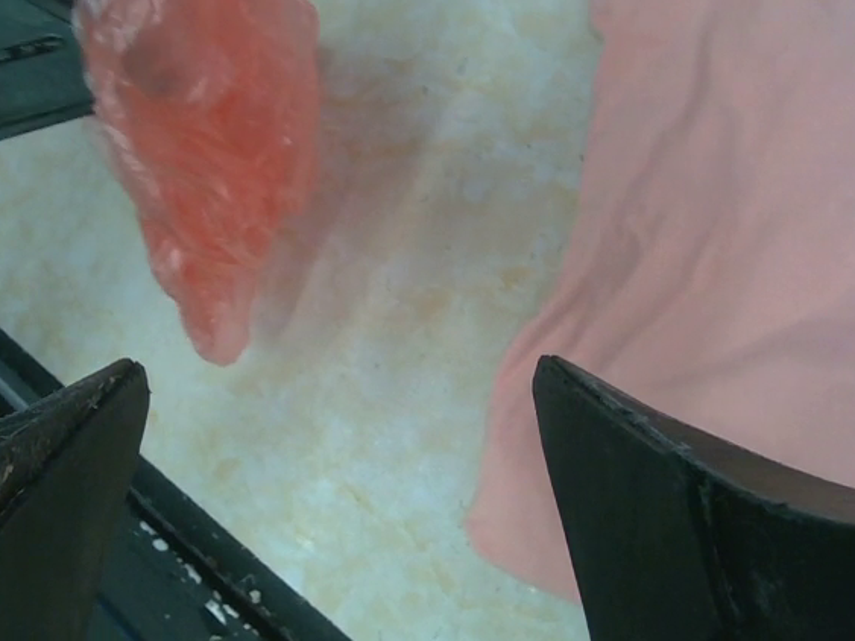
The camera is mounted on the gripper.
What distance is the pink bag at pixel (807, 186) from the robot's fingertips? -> roughly 23.0 centimeters
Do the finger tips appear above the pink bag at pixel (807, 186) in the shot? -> no
